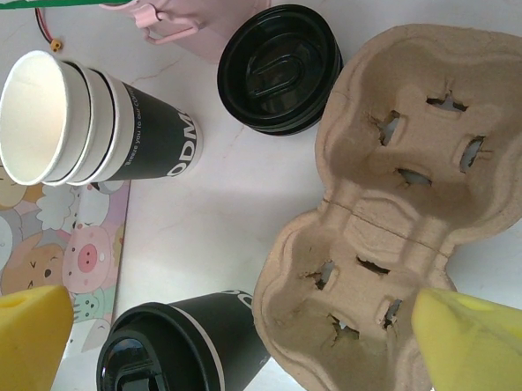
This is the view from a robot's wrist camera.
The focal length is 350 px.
quick check: the coffee at (x=178, y=349) left or right of the tool tip

left

How much approach distance remains between the fingertips and the coffee at (x=178, y=349), in inches? Round it.

2

